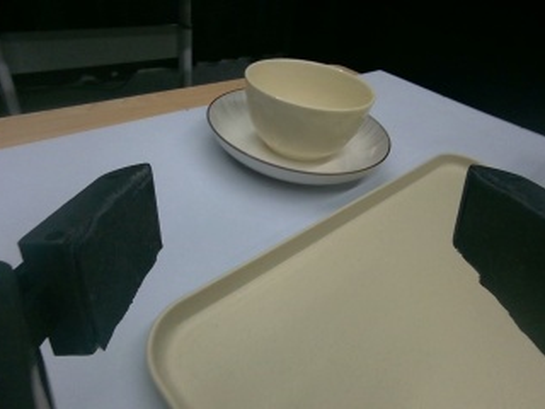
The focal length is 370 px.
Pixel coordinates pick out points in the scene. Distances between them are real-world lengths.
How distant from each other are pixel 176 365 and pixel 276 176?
0.166 metres

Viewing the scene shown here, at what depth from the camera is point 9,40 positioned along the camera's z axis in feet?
4.492

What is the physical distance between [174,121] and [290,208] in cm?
17.8

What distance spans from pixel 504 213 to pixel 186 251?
0.207m

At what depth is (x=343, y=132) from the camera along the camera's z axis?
0.316 metres

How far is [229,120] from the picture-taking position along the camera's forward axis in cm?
38.6

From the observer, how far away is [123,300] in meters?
0.080

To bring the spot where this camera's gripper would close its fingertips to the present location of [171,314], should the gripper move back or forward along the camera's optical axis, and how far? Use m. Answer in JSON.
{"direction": "forward", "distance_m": 0.093}

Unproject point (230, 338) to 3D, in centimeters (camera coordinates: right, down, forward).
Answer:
(-2.3, 7.4, 20.4)

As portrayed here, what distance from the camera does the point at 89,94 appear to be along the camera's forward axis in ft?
6.229

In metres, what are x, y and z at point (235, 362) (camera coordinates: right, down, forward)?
(-0.019, 0.082, 0.194)

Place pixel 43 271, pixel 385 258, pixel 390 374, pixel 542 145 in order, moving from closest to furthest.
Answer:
pixel 43 271 < pixel 390 374 < pixel 385 258 < pixel 542 145

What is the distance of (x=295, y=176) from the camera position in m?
0.299

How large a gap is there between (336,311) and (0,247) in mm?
213

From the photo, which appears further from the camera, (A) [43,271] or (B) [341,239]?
(B) [341,239]

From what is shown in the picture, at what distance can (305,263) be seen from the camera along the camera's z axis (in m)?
0.256

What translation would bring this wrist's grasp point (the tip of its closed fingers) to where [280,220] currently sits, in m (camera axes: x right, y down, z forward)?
(-0.002, 0.017, 0.185)

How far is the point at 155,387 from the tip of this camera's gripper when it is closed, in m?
0.136

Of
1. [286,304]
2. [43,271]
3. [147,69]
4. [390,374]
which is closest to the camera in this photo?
[43,271]

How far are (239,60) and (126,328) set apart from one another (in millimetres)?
2506

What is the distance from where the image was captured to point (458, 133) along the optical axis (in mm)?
482

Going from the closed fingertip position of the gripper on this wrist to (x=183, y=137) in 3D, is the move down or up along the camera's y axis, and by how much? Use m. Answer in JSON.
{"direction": "up", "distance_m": 0.063}

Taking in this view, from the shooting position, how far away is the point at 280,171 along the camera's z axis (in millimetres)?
298

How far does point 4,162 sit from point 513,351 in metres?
0.395

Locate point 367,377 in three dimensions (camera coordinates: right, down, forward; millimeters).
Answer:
(51, 93, 196)

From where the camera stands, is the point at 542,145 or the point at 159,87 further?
the point at 159,87

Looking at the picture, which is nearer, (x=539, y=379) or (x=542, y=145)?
(x=539, y=379)
